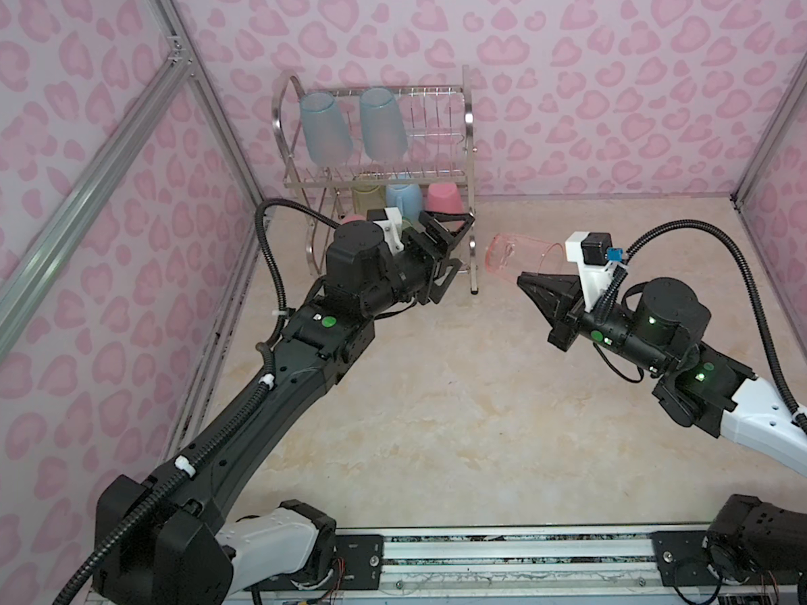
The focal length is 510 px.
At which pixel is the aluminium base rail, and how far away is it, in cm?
(437, 568), 75.1 cm
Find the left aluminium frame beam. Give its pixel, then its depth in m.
(177, 65), 0.907 m
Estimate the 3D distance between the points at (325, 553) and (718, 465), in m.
0.628
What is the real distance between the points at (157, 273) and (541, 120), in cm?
80.6
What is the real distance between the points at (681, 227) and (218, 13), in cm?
87.1
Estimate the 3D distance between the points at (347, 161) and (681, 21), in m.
0.672
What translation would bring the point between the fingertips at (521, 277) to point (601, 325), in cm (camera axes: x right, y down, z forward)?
8.8, 5.2, -7.4
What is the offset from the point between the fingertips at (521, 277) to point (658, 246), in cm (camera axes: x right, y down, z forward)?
14.4, -4.3, -10.8
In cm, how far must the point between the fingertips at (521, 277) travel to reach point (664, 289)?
19.5
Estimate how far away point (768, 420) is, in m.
0.500
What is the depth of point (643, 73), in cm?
102.0
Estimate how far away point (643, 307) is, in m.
0.540
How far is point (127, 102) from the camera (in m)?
0.818
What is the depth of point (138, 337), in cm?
84.4
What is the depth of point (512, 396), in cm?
91.7
